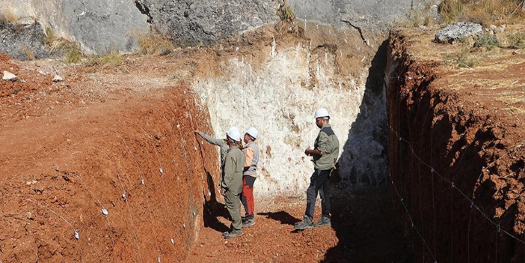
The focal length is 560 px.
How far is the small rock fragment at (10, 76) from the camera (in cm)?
900.8
